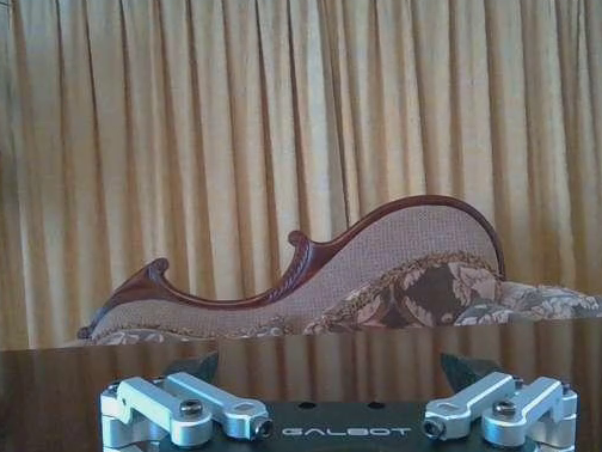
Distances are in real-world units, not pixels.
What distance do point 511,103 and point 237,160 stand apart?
1393mm

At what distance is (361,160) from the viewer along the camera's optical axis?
2.351 m

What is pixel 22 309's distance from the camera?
2.347 m

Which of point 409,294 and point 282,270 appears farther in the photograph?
point 282,270

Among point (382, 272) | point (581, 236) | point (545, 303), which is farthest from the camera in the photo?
point (581, 236)

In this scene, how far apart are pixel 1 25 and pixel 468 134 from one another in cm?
239.2

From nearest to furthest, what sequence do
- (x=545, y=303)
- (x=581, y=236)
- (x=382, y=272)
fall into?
(x=545, y=303), (x=382, y=272), (x=581, y=236)

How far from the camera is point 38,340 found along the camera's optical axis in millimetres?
2322

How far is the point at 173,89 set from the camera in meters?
2.370

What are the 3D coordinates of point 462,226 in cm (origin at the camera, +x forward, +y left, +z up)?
(177.1, -61.7, -0.3)

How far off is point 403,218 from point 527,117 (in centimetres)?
104.4

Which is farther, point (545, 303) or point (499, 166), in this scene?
point (499, 166)

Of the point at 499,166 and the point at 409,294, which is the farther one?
the point at 499,166

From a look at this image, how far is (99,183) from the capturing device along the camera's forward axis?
2.374 meters

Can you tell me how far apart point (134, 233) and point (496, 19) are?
2.101 m

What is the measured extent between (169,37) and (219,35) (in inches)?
9.89

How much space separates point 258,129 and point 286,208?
16.31 inches

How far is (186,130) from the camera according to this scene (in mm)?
2361

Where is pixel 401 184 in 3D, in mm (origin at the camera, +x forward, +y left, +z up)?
(2359, -508, 205)

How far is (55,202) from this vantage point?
93.58 inches

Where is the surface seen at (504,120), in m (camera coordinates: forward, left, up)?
(2.333, -1.014, 0.525)

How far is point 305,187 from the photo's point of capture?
2312 mm

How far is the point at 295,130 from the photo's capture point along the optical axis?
7.607ft
